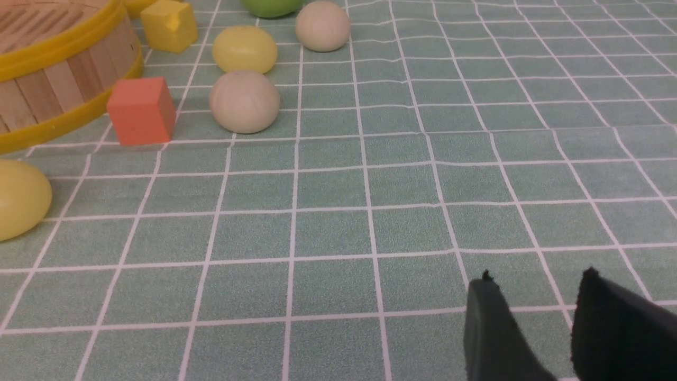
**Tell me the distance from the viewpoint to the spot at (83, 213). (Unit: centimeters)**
30.8

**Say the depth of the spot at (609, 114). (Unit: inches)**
15.0

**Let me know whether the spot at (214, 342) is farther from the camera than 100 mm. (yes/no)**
Yes.

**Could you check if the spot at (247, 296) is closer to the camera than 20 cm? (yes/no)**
No.

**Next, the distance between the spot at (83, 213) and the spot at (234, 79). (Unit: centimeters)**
13.6

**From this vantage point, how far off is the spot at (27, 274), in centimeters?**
27.3

